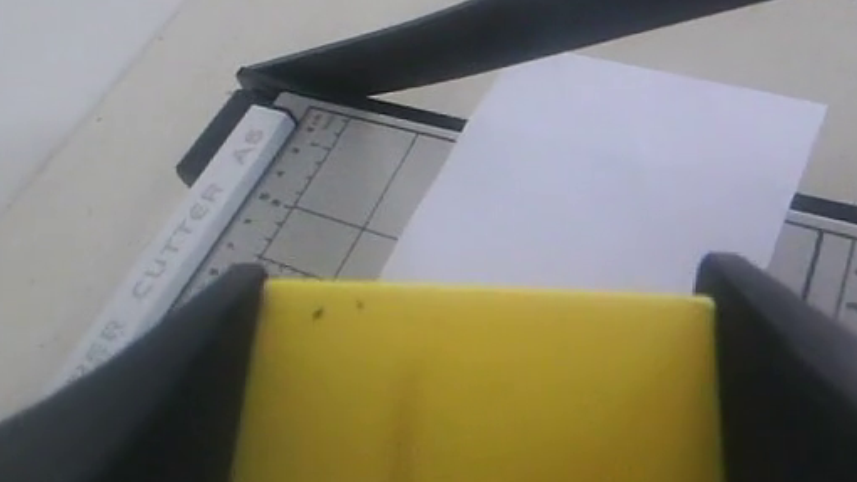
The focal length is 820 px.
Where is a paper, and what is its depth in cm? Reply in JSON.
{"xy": [597, 175], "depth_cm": 25.7}
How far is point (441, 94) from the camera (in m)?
0.339
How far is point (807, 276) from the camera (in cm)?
21.7
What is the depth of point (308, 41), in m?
0.392
